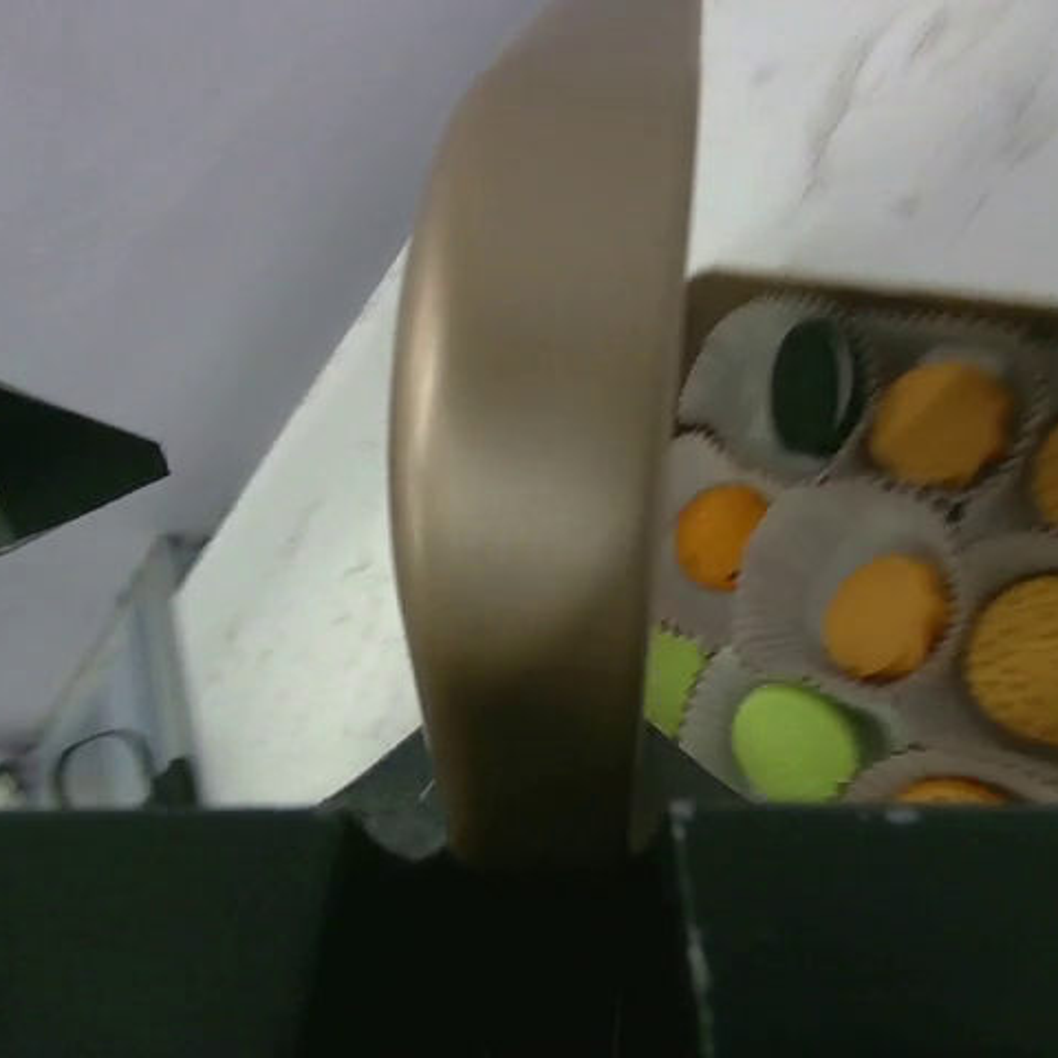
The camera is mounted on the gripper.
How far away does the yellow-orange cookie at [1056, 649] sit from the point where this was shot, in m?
Roughly 0.241 metres from the viewpoint.

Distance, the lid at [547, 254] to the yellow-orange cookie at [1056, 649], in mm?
238 millimetres

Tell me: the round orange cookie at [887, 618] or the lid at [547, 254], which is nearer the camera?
Closer: the lid

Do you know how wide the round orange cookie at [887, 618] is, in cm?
It's about 3.5 centimetres across.

